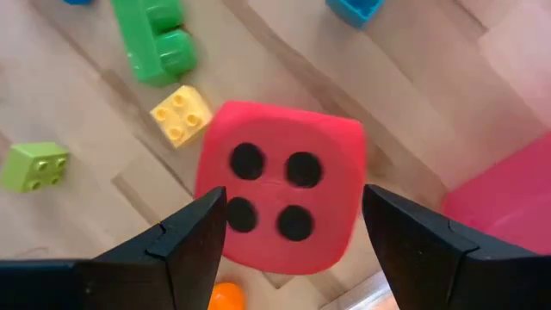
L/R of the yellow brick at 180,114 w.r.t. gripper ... left
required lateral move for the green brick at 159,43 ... left
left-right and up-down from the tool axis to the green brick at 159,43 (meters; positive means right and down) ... [-0.09, -0.06]
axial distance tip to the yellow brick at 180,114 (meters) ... 0.10
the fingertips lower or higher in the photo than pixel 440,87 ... lower
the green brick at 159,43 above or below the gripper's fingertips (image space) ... above
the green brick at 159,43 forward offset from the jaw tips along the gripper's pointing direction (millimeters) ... 103
